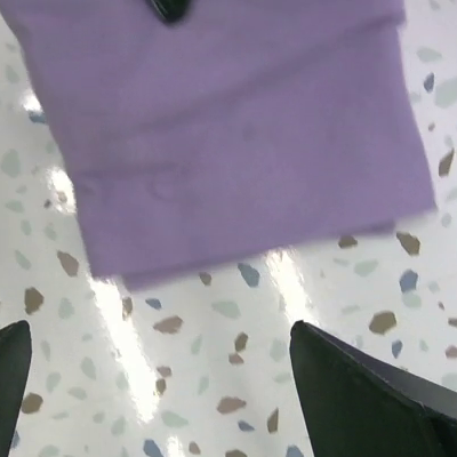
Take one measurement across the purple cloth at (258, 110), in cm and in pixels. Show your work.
Real size ≈ 23.1 cm
Endpoints: (59, 143), (405, 87)
Size in pixels = √((405 - 59)² + (143 - 87)²) = 351 px
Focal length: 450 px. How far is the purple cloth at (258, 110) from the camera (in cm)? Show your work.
Depth = focal length × real size / size in pixels = 450 × 23.1 / 351 = 29.6 cm
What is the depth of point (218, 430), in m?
0.323
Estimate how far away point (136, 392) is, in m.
0.327
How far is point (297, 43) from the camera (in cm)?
27.4
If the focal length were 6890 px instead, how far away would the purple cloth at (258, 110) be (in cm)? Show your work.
Depth = focal length × real size / size in pixels = 6890 × 23.1 / 351 = 453.4 cm
